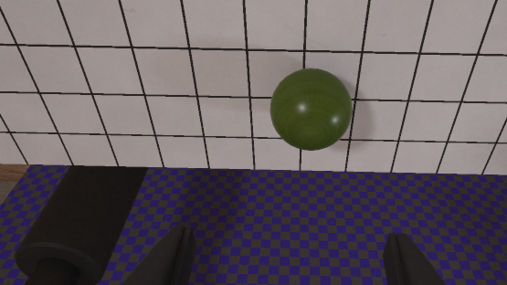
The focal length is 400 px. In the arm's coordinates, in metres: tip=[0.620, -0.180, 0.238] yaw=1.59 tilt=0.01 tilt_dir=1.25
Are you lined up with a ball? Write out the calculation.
Ball: pixel (311, 109)
Going straight down, the gripper lands at: (295, 28)
Offset right in the picture ≈ 0.010 m
Offset up in the picture ≈ -0.029 m
Picture right, in the arm's axes = (cos(yaw), sin(yaw)) = (cos(1.59), sin(1.59)) = (-0.019, 1.000)
Picture up, in the arm's axes = (-sin(yaw), cos(yaw)) = (-1.000, -0.019)
Move = offset right · picture right + offset up · picture up = 0.010 · (-0.019, 1.000) + (-0.029) · (-1.000, -0.019) = (0.029, 0.011) m
New position = tip + move = (0.620, -0.180) + (0.029, 0.011) = (0.649, -0.169) m
Distance to move = √(0.029² + 0.011²) = 0.031 m
Lined up (within 0.02 m)? 0.031 ≥ 0.02, so no
